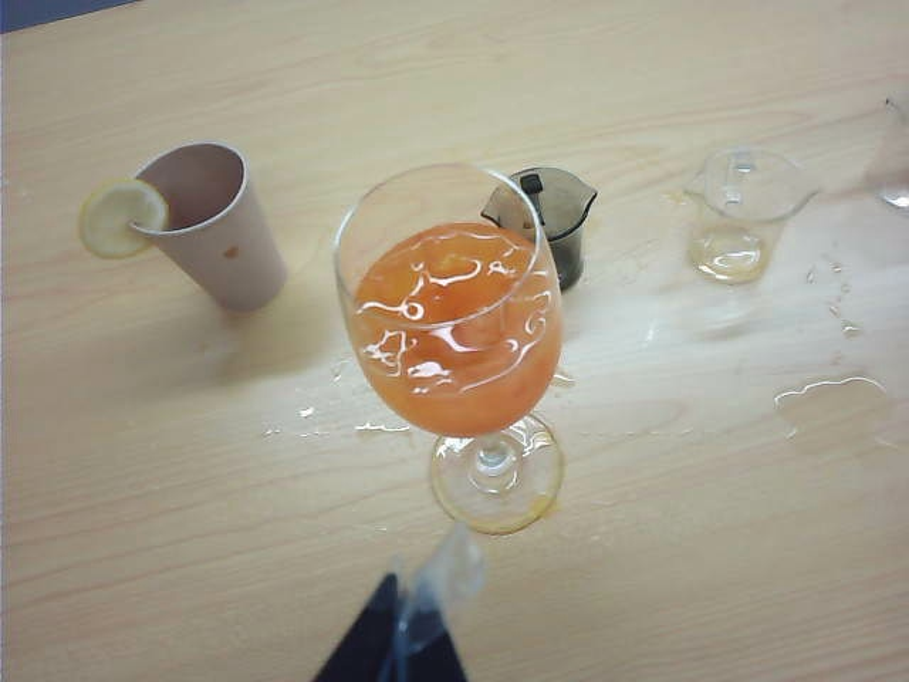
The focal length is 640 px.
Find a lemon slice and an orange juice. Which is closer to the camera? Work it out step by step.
Lemon slice: at (124, 202), depth ≈ 36.3 cm
Orange juice: at (456, 323), depth ≈ 19.5 cm
Depths: 19.5 < 36.3
Closer: orange juice
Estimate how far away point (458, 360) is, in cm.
20.3
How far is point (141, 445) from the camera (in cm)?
40.6
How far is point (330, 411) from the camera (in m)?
0.40
